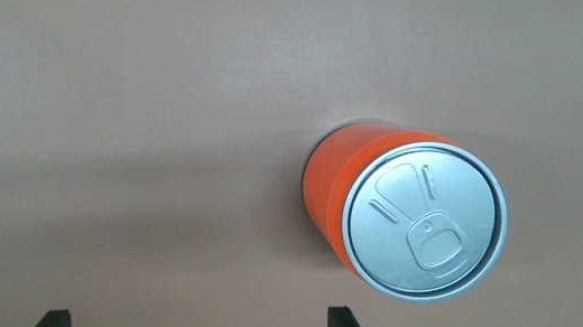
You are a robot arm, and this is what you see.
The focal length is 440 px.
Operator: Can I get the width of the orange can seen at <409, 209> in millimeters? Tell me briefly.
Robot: 163 mm, roughly.
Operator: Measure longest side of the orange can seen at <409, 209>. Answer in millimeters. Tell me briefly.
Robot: 243 mm end to end.
